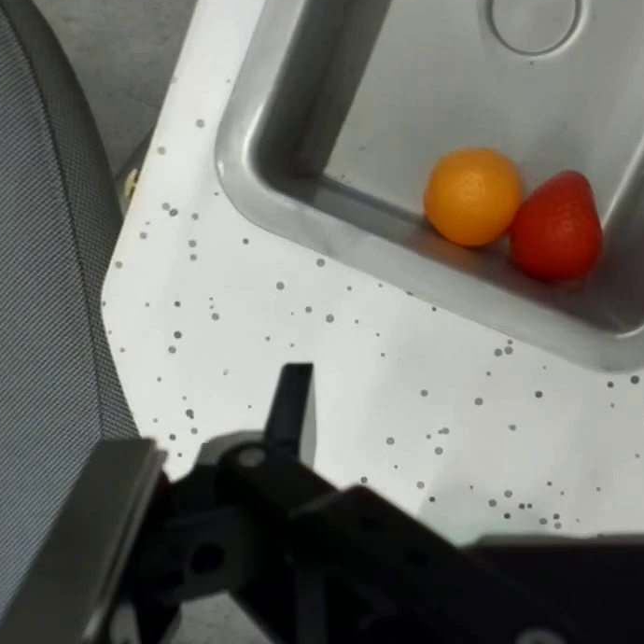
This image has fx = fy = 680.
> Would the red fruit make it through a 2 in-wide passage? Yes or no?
yes
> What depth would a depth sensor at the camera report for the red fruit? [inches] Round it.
10 in, roughly.
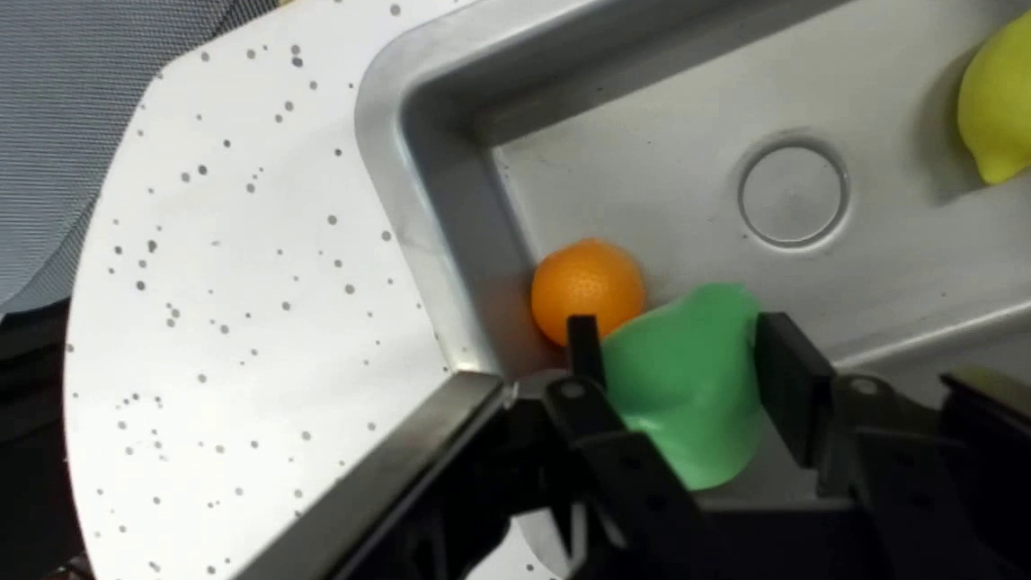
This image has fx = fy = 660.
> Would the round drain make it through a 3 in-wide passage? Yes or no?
yes
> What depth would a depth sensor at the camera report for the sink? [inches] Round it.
9 in, roughly.
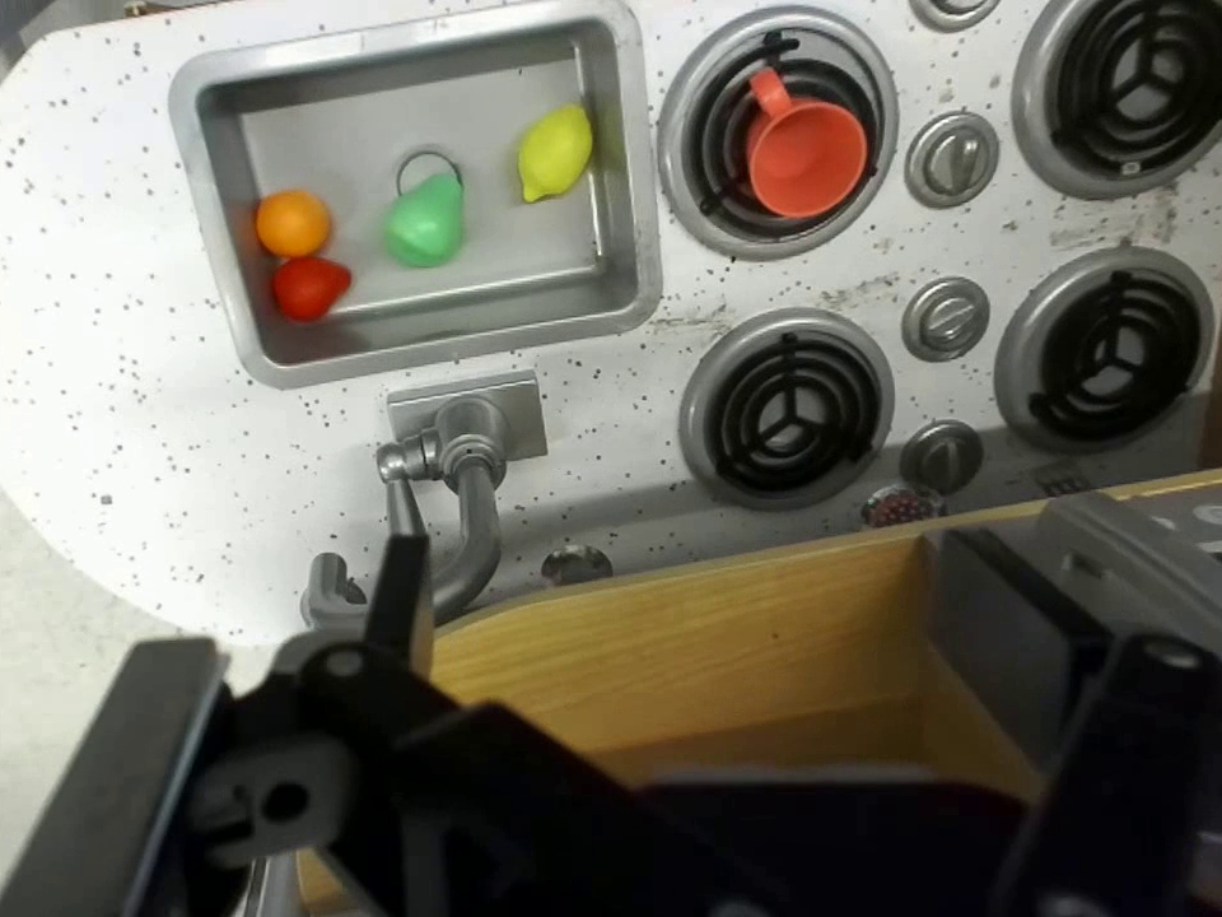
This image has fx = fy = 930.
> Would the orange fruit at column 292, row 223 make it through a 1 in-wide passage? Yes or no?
no
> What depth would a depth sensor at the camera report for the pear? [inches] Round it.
21 in, roughly.
